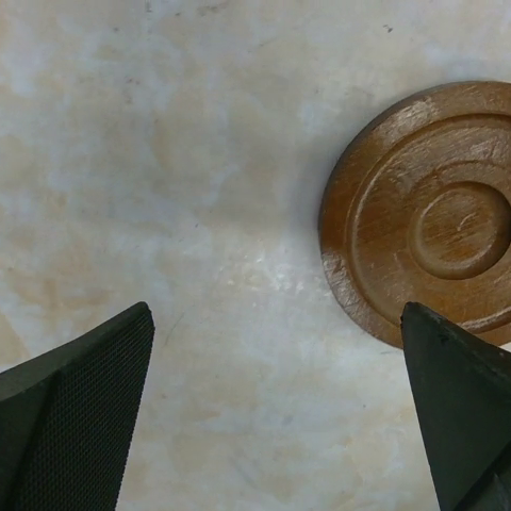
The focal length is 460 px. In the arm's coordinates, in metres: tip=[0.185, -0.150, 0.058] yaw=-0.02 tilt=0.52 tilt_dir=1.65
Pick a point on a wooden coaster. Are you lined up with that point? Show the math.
Wooden coaster: pixel (465, 215)
Going straight down, the gripper lands at: (282, 263)
Gap right in the picture ~ 0.071 m
Gap up in the picture ~ 0.023 m
Picture right, in the arm's axes = (cos(yaw), sin(yaw)) = (cos(-0.02), sin(-0.02)) = (1.000, -0.020)
Picture up, in the arm's axes = (-sin(yaw), cos(yaw)) = (0.020, 1.000)
Move = gap right * picture right + gap up * picture up = 0.071 * (1.000, -0.020) + 0.023 * (0.020, 1.000) = (0.071, 0.022) m
Goal = tip + move = (0.185, -0.150) + (0.071, 0.022) = (0.256, -0.128) m
Distance to move = sqrt(0.071**2 + 0.022**2) = 0.074 m
Lined up (within 0.02 m)? 0.074 >= 0.02, so no
